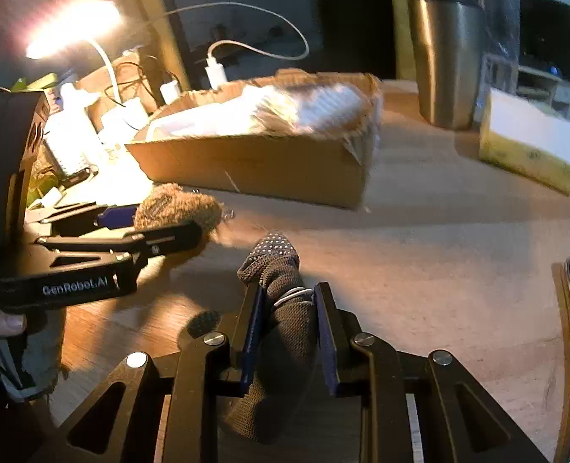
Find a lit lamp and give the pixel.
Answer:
[72, 27]

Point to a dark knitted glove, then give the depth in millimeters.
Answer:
(287,305), 114 millimeters

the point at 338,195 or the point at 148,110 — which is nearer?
the point at 338,195

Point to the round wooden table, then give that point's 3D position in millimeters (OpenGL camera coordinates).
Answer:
(438, 242), at (106, -8, -156)

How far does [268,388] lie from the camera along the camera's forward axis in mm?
92

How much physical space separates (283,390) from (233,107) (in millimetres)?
252

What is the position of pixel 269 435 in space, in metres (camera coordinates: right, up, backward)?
(-0.007, -0.088, -0.086)

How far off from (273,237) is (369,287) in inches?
2.59

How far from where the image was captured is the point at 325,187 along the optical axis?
0.183m

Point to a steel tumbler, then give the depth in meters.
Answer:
[447, 61], 0.183 meters

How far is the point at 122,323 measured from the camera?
164mm

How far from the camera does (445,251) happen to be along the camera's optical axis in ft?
0.491

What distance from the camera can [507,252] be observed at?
13.2cm

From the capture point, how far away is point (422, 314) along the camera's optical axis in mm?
128

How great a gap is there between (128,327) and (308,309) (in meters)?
0.144

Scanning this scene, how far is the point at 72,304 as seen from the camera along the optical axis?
88 millimetres

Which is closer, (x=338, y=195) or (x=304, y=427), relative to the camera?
(x=304, y=427)

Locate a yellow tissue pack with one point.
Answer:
(531, 149)

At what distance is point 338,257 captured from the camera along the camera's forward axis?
0.168 meters

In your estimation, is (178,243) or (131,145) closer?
(178,243)

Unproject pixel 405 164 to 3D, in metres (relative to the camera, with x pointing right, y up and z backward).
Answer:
(0.111, 0.062, -0.216)

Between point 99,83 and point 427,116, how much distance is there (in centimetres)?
57.9
